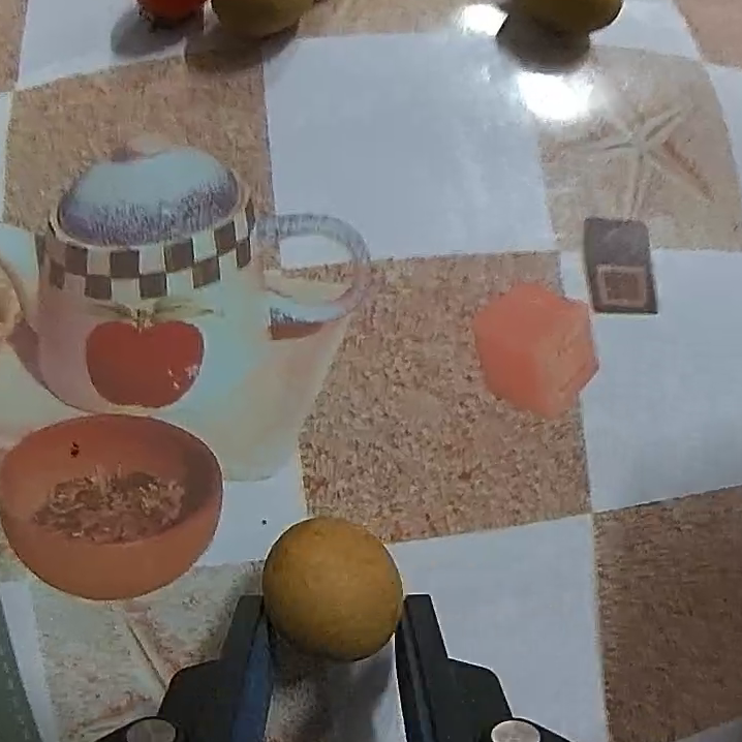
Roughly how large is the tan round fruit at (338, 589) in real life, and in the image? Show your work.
Actual size ≈ 2.5 cm
Edges: (265, 565), (400, 611)
Size in the image = √((400 - 265)² + (611 - 565)²) = 143 px
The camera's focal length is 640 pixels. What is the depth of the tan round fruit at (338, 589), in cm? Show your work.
Distance from the camera = focal length × actual size / size in the image = 640 × 2.5 / 143 = 11.2 cm
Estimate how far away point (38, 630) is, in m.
0.133
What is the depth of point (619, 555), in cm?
14.2
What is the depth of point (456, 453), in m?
0.140
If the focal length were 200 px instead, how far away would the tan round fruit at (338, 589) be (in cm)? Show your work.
Distance from the camera = focal length × actual size / size in the image = 200 × 2.5 / 143 = 3.5 cm
